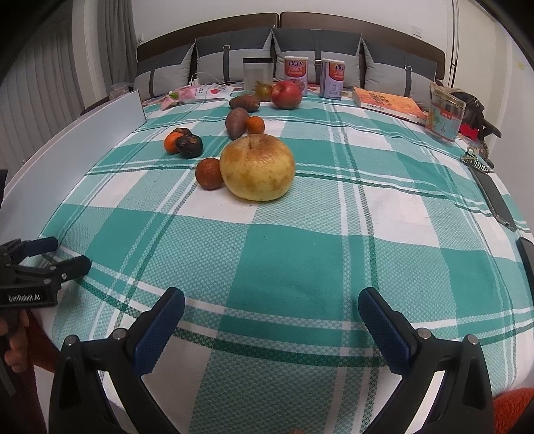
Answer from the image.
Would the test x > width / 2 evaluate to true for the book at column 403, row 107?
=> yes
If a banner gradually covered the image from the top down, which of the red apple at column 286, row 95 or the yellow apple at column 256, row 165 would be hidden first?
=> the red apple
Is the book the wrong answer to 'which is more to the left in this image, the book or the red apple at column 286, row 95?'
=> yes
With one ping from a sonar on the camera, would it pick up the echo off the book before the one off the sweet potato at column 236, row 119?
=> no
